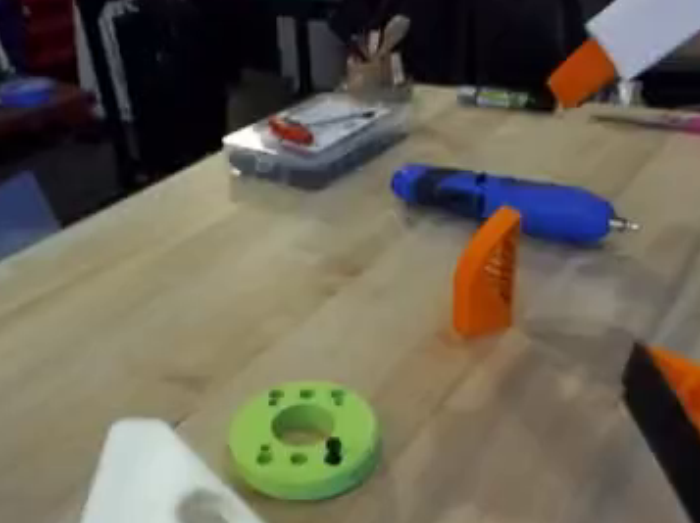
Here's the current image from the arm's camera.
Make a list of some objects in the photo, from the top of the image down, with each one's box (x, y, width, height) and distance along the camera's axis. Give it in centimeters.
- orange plastic part: [547, 39, 71, 69]; 35.3 cm
- green marker: [457, 86, 98, 26]; 94.5 cm
- clear plastic box: [224, 94, 184, 96]; 77.6 cm
- red pliers: [267, 110, 108, 37]; 78.1 cm
- blue electric screwdriver: [392, 165, 247, 80]; 59.9 cm
- orange plastic part: [453, 208, 67, 129]; 49.1 cm
- green plastic ring: [229, 382, 151, 119]; 43.5 cm

